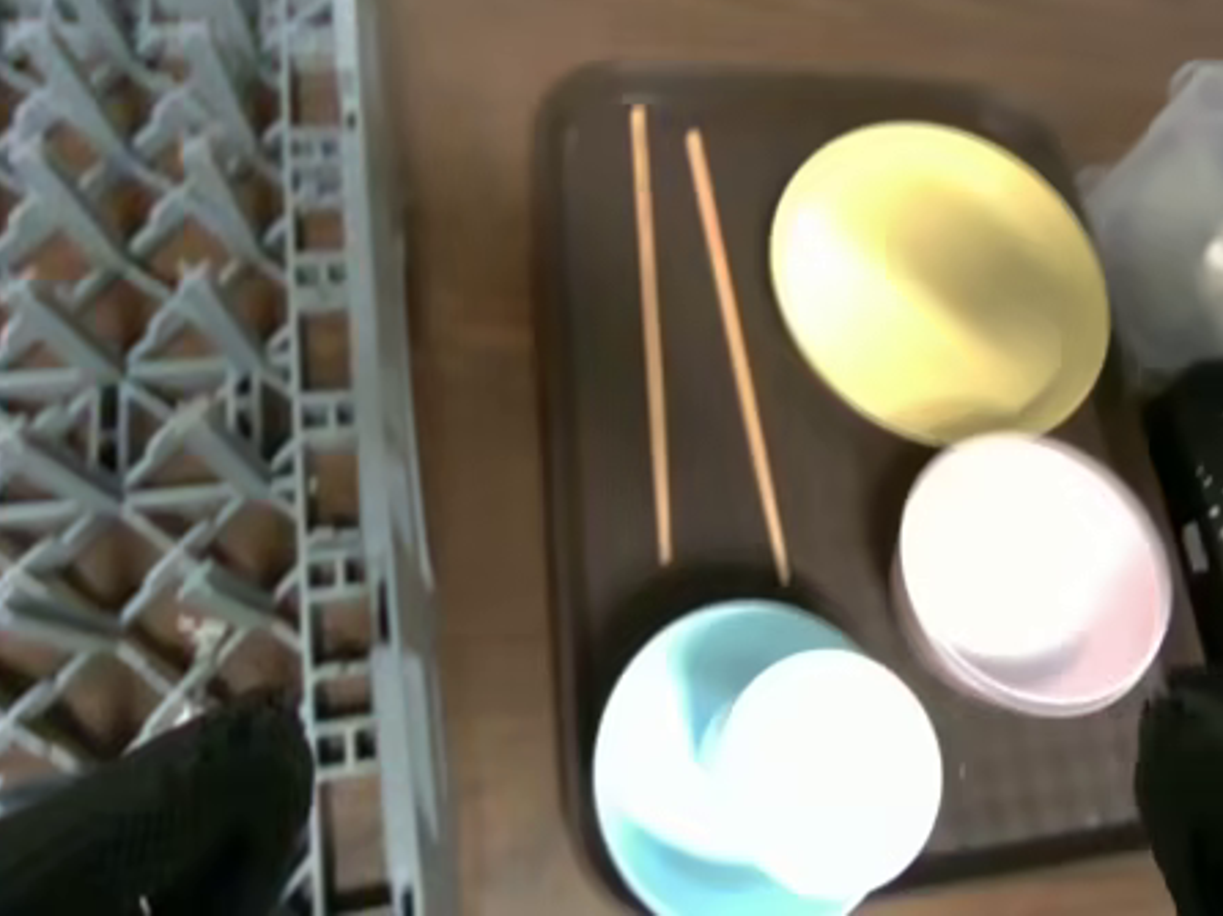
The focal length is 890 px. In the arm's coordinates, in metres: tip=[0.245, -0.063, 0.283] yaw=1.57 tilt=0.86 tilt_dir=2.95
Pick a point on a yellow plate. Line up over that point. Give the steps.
Yellow plate: at (939, 286)
Where the gripper would land: (552, 765)
Error right in the picture: about 0.182 m
Error up in the picture: about 0.239 m
Picture right, in the arm's axes = (cos(yaw), sin(yaw)) = (cos(1.57), sin(1.57)) = (0.001, 1.000)
Picture up, in the arm's axes = (-sin(yaw), cos(yaw)) = (-1.000, 0.001)
Move = error right * picture right + error up * picture up = 0.182 * (0.001, 1.000) + 0.239 * (-1.000, 0.001) = (-0.239, 0.182) m
Goal = tip + move = (0.245, -0.063) + (-0.239, 0.182) = (0.006, 0.119) m
Distance to move = sqrt((-0.239)^2 + 0.182^2) = 0.300 m
Lined up before moving (within 0.02 m)? 0.300 >= 0.02, so no
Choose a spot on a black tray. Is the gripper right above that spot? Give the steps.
Black tray: at (1035, 804)
Where the gripper would land: (552, 765)
Error right in the picture: about 0.212 m
Error up in the picture: about -0.014 m
Picture right, in the arm's axes = (cos(yaw), sin(yaw)) = (cos(1.57), sin(1.57)) = (0.001, 1.000)
Picture up, in the arm's axes = (-sin(yaw), cos(yaw)) = (-1.000, 0.001)
Move = error right * picture right + error up * picture up = 0.212 * (0.001, 1.000) + (-0.014) * (-1.000, 0.001) = (0.014, 0.212) m
Goal = tip + move = (0.245, -0.063) + (0.014, 0.212) = (0.259, 0.149) m
Distance to move = sqrt(0.014^2 + 0.212^2) = 0.212 m
Lined up (within 0.02 m)? 0.212 >= 0.02, so no
